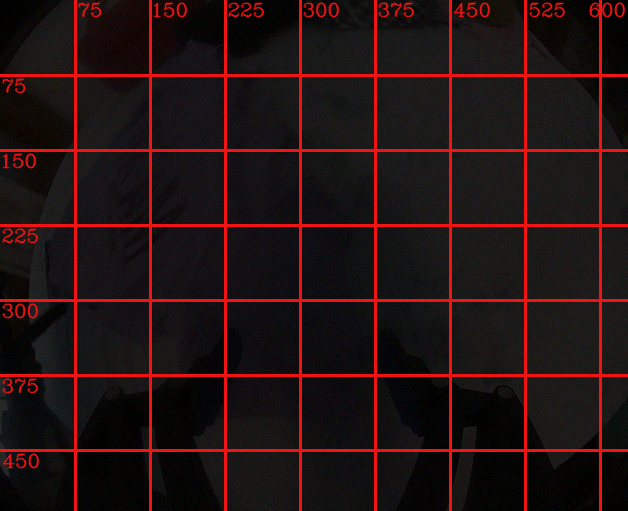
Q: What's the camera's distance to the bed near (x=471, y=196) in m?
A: 0.135
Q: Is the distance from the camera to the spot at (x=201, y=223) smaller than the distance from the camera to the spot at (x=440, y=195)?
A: No.
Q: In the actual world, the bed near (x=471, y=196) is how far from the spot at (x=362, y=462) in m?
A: 0.193
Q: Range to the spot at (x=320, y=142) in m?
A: 0.170
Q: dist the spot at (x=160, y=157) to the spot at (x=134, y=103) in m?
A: 0.271
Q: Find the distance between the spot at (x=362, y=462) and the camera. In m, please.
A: 0.118
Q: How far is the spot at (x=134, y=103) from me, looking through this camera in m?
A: 0.301
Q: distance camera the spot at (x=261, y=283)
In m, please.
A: 0.158
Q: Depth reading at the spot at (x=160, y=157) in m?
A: 0.218
